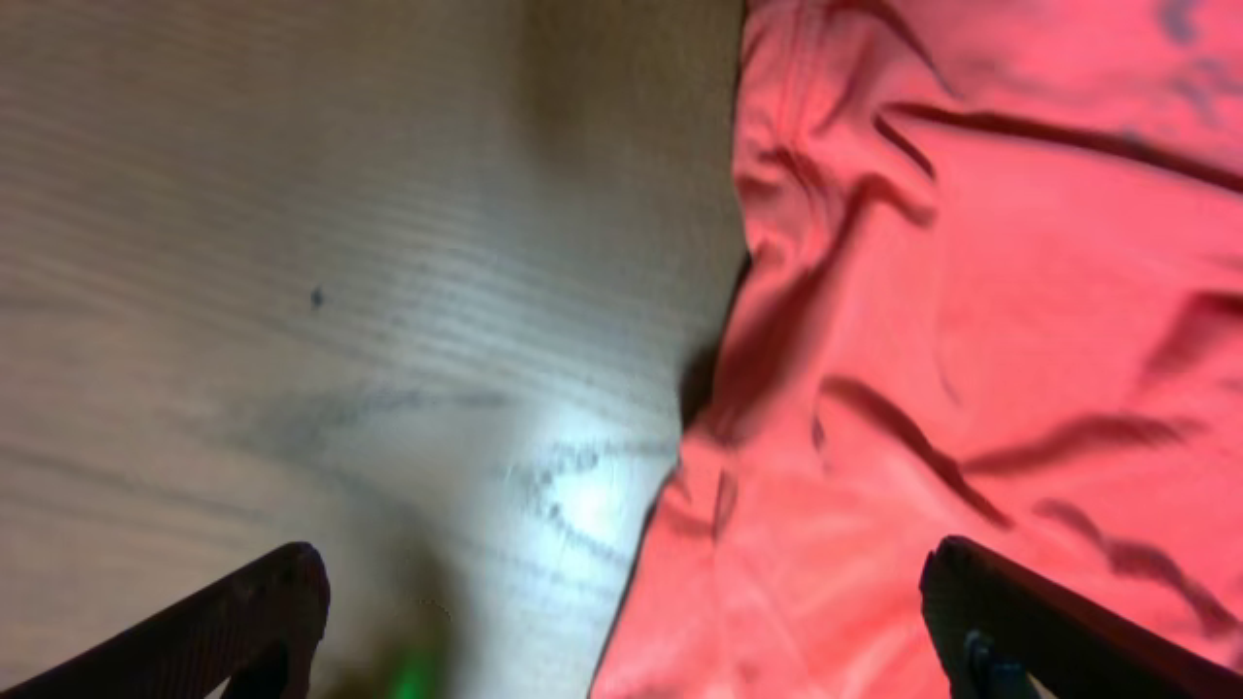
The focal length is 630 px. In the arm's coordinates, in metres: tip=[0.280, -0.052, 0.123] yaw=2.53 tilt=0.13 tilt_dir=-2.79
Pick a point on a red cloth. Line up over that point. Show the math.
Red cloth: pixel (981, 366)
Spot straight below the gripper: (596, 313)
Gap right in the picture ≈ 0.138 m
Gap up in the picture ≈ -0.017 m
Picture right, in the arm's axes = (cos(yaw), sin(yaw)) = (cos(2.53), sin(2.53)) = (-0.819, 0.574)
Picture up, in the arm's axes = (-sin(yaw), cos(yaw)) = (-0.574, -0.819)
Move = gap right · picture right + gap up · picture up = 0.138 · (-0.819, 0.574) + (-0.017) · (-0.574, -0.819) = (-0.103, 0.093) m
Target = tip + move = (0.280, -0.052) + (-0.103, 0.093) = (0.177, 0.041) m
Length of the move = √((-0.103)² + 0.093²) = 0.139 m
Lined up already (within 0.02 m)? 0.139 ≥ 0.02, so no
